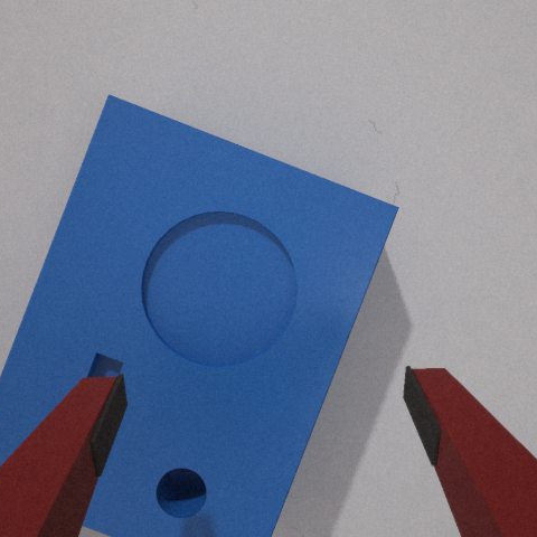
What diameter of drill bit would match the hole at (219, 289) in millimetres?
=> approximately 46 millimetres
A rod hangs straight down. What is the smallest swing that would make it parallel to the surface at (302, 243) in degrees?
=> approximately 90 degrees
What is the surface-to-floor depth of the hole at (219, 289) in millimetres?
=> approximately 3 millimetres
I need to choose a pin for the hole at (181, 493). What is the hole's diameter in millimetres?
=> approximately 15 millimetres
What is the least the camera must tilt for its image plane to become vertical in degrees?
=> approximately 89 degrees
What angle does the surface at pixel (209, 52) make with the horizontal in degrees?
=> approximately 0 degrees
